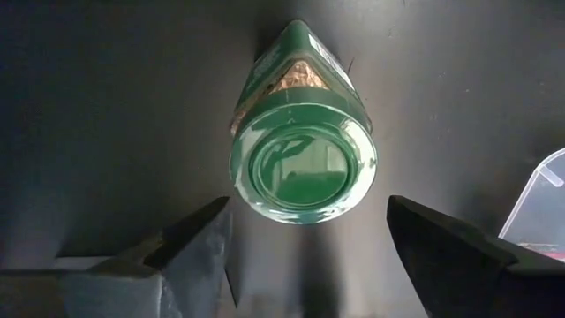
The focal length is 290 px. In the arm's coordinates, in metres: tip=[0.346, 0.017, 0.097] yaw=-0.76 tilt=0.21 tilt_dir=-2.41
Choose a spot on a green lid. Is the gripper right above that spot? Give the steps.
Green lid: at (302, 165)
Going straight down, the gripper lands at: (305, 110)
Gap right in the image ≈ -0.006 m
Gap up in the image ≈ 0.026 m (measured parallel to the ground, though from here the point appears below the landing spot)
Image right, in the arm's axes = (cos(yaw), sin(yaw)) = (cos(-0.76), sin(-0.76)) = (0.725, -0.689)
Image up, in the arm's axes = (-sin(yaw), cos(yaw)) = (0.689, 0.725)
Move = gap right × image right + gap up × image up = -0.006 × (0.725, -0.689) + 0.026 × (0.689, 0.725) = (0.014, 0.023) m
Target = tip + move = (0.346, 0.017) + (0.014, 0.023) = (0.360, 0.040) m
Length of the move = √(0.014² + 0.023²) = 0.027 m
Lined up (within 0.02 m)? 0.027 ≥ 0.02, so no
